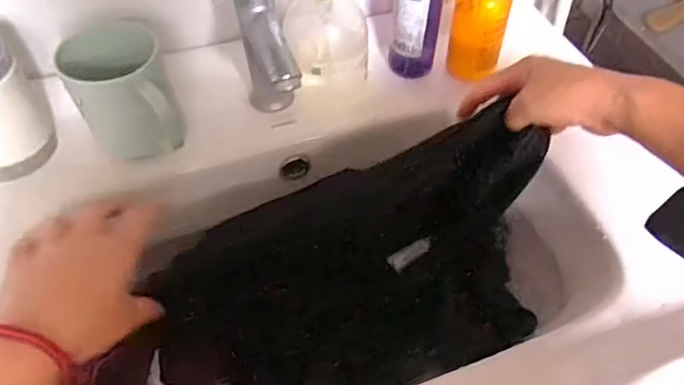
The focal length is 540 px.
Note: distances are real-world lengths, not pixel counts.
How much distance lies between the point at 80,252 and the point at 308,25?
0.991 feet

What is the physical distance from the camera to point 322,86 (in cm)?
56.1

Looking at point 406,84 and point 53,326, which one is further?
point 406,84

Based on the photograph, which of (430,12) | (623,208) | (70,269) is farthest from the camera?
(430,12)

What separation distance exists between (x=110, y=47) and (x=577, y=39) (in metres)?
0.530

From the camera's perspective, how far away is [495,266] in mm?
486

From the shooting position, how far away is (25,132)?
50.4 cm

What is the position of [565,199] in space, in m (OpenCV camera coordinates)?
(0.216, 0.007, 0.499)

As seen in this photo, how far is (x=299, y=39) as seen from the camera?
54.3 centimetres

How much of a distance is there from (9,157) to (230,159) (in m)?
0.182

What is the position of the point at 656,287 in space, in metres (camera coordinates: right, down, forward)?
(0.264, 0.080, 0.426)

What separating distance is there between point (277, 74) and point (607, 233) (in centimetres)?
32.2

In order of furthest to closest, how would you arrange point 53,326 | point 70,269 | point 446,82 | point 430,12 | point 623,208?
point 446,82
point 430,12
point 623,208
point 70,269
point 53,326

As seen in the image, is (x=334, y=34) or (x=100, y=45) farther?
(x=334, y=34)

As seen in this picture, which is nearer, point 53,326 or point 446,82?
point 53,326

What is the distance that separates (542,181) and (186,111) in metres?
0.361

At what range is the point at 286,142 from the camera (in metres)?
0.558

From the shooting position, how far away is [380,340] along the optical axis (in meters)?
0.504

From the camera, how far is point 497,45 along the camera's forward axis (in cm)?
54.8

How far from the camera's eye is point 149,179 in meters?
0.513

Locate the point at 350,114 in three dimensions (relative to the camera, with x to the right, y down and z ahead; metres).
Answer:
(0.011, -0.082, 0.567)

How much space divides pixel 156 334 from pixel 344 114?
27.1cm

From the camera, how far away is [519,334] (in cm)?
48.4
